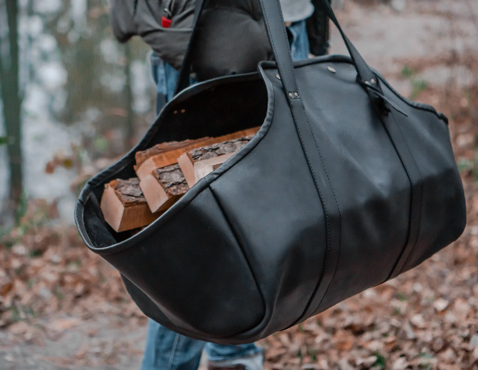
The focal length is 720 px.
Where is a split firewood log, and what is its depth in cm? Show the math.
Location: (178, 152)
Endpoints: (134, 168), (257, 127)
Size in pixels = √((257 - 134)² + (168 - 127)²) = 130 px
Real size ≈ 19.8 cm
Depth = focal length × real size / size in pixels = 720 × 19.8 / 130 = 109.7 cm
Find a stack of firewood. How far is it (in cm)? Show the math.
Location: (165, 177)
Endpoints: (105, 216), (258, 127)
Size in pixels = √((258 - 105)² + (216 - 127)²) = 177 px
Real size ≈ 26.4 cm
Depth = focal length × real size / size in pixels = 720 × 26.4 / 177 = 107.4 cm
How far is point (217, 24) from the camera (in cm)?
111.1
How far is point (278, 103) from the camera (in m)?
0.980
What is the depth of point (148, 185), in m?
1.066
